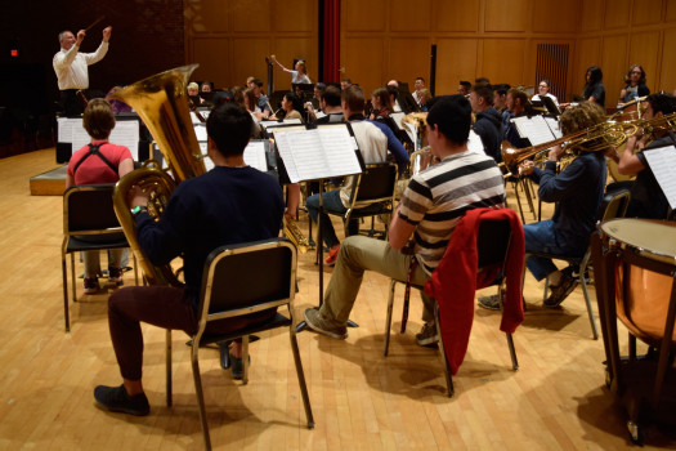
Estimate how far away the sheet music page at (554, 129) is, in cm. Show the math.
Edges: (547, 116), (558, 138)
True size ≈ 21.8 cm
Size in pixels = sqrt((558 - 547)^2 + (138 - 116)^2) = 25 px
Focal length ≈ 610 px
Distance = focal length * true size / size in pixels = 610 * 21.8 / 25 = 531.9 cm
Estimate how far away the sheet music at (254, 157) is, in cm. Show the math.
Edges: (258, 140), (258, 170)
True size ≈ 19.0 cm
Size in pixels = 170 - 140 = 30 px
Distance = focal length * true size / size in pixels = 610 * 19.0 / 30 = 386.3 cm
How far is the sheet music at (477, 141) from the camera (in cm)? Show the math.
Edges: (471, 129), (477, 153)
True size ≈ 17.3 cm
Size in pixels = sqrt((477 - 471)^2 + (153 - 129)^2) = 25 px
Distance = focal length * true size / size in pixels = 610 * 17.3 / 25 = 422.1 cm
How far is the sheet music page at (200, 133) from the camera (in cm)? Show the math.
Edges: (199, 123), (202, 142)
True size ≈ 14.8 cm
Size in pixels = sqrt((202 - 199)^2 + (142 - 123)^2) = 19 px
Distance = focal length * true size / size in pixels = 610 * 14.8 / 19 = 475.2 cm
